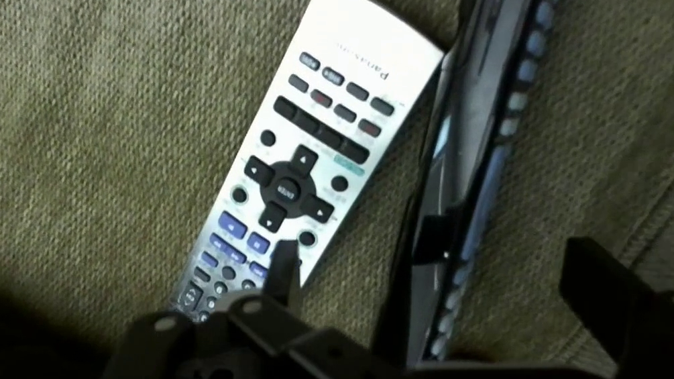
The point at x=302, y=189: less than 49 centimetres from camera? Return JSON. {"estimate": true}
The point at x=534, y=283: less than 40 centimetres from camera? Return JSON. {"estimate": true}
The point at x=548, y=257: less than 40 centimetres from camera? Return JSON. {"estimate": true}
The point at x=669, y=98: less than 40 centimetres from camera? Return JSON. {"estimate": true}
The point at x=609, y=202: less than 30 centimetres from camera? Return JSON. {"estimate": true}
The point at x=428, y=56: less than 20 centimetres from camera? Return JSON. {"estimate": true}
